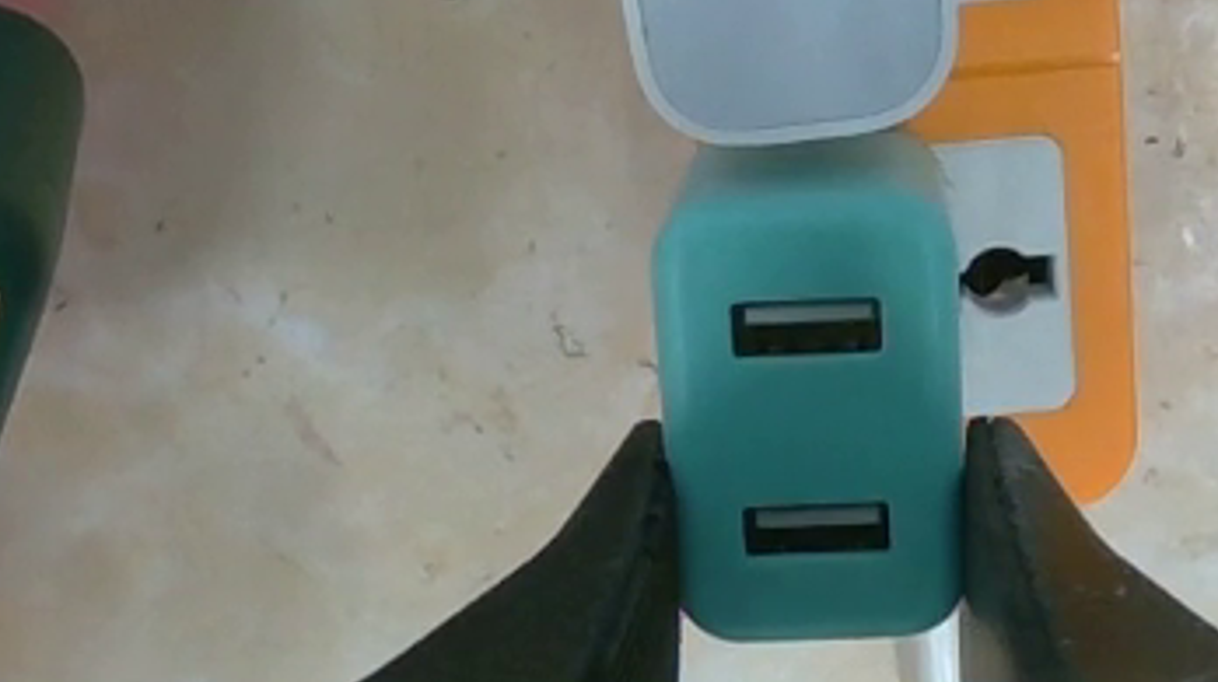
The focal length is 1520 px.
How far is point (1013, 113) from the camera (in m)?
0.171
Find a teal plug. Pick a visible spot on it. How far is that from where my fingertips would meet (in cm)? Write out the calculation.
Where the fingertips would meet: at (836, 456), depth: about 14.9 cm
Teal plug: at (806, 250), depth: about 12.5 cm
Forward = object depth - fingertip depth = 12.5 - 14.9 = -2.4 cm
Right of the fingertips: about -0.2 cm
Down from the fingertips: about -2.0 cm
Straight-line distance = sqrt(forward^2 + right^2 + down^2) = sqrt((-2.4)^2 + (-0.2)^2 + (-2.0)^2) = 3.1 cm
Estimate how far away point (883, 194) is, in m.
0.125
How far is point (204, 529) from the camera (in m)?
0.216
